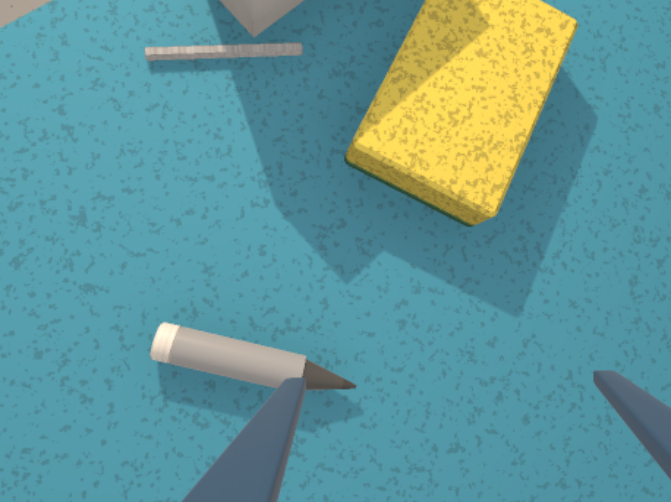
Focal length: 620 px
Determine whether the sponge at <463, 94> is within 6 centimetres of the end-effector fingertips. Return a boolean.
False
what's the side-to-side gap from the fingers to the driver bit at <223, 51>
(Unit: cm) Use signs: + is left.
9.3
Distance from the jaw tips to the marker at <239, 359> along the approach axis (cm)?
9.0
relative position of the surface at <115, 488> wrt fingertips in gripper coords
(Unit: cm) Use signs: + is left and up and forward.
[12.7, -8.1, 8.0]
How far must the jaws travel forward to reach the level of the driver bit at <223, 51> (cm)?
14.1
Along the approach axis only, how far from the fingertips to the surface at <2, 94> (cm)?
12.3
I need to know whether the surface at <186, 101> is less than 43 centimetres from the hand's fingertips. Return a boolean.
True
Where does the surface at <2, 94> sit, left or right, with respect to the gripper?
left
